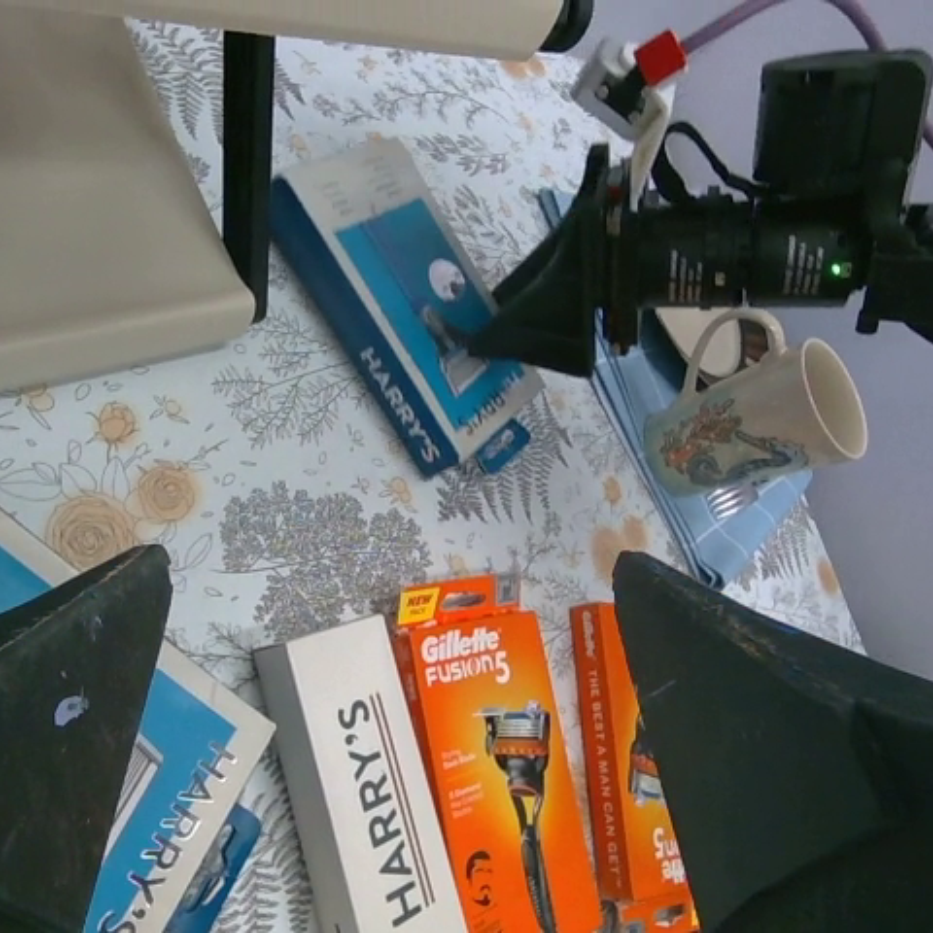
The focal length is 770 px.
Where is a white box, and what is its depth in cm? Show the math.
Pixel: (366, 821)
Opposite edges: (293, 807), (424, 773)
Size in the image = sqrt((424 - 293)**2 + (807 - 773)**2) = 135 px
Real size ~ 6.2 cm
Depth = focal length * real size / size in the image = 770 * 6.2 / 135 = 35.4 cm
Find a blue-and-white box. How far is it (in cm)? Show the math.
Pixel: (362, 232)
Opposite edges: (320, 160), (500, 467)
Size in the image = sqrt((500 - 320)**2 + (467 - 160)**2) = 356 px
Real size ~ 21.7 cm
Depth = focal length * real size / size in the image = 770 * 21.7 / 356 = 46.9 cm
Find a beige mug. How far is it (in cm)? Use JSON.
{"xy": [786, 416], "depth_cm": 52.9}
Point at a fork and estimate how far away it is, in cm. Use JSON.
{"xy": [729, 504], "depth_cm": 67.4}
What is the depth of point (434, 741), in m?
0.377
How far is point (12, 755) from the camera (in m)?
0.090
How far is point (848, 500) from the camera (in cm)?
81.1
